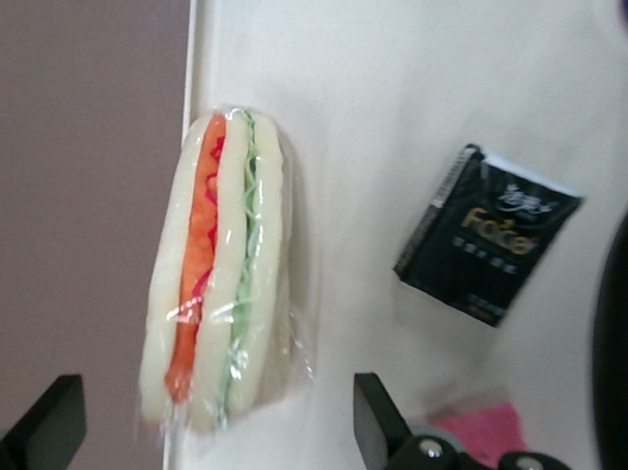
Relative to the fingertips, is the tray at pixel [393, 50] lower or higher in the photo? higher
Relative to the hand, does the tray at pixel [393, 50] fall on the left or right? right
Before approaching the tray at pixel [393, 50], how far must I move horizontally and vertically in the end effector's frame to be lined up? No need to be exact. 0.08 metres right; 0.13 metres up
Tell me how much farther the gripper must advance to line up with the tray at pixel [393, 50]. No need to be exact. 0.09 metres
